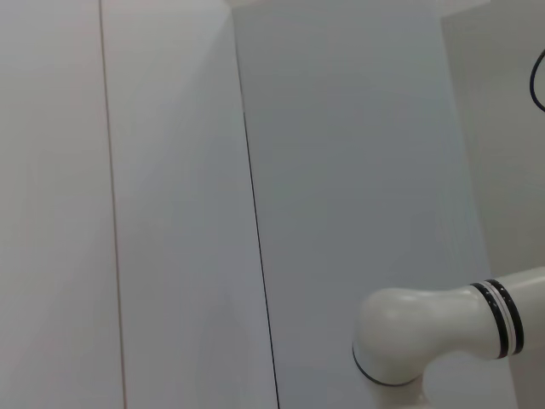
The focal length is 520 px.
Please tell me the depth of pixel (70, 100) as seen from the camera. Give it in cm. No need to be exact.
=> 59cm
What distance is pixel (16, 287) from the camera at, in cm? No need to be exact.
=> 49cm
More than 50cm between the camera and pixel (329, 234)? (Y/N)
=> Y
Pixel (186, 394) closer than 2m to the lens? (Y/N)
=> Y
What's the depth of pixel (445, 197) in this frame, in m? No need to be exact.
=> 0.87m
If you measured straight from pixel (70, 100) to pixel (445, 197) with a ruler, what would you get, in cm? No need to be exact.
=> 60cm
